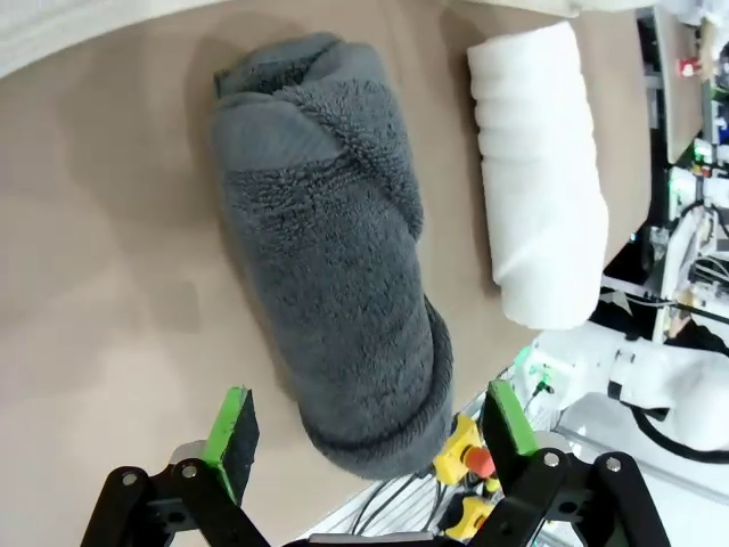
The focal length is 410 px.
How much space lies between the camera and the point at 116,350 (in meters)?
0.159

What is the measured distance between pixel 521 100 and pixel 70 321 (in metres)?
0.269

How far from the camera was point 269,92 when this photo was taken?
122mm

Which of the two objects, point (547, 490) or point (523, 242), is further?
point (523, 242)

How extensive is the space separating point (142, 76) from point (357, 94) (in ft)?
0.316

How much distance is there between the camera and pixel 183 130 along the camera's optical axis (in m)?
0.159

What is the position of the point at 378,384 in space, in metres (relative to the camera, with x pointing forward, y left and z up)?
(0.164, -0.006, -0.042)

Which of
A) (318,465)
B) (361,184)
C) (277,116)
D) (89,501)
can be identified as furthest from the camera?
(318,465)

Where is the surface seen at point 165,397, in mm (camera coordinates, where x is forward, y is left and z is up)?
(178, 95, -56)

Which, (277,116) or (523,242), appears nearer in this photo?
(277,116)

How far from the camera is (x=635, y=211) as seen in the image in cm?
55.8

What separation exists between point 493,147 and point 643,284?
1811 mm

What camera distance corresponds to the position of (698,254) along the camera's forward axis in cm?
180.8

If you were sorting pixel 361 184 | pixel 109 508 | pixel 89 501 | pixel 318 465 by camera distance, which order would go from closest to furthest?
pixel 109 508 → pixel 361 184 → pixel 89 501 → pixel 318 465

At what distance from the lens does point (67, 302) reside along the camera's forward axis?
142 mm

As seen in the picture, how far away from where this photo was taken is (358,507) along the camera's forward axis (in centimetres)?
50.0

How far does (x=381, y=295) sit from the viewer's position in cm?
15.6

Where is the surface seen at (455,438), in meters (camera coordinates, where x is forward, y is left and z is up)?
(0.532, -0.126, -0.217)

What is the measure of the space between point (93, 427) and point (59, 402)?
0.83 inches

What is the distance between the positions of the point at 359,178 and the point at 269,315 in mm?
67

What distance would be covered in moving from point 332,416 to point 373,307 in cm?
5.5

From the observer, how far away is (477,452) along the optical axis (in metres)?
0.516
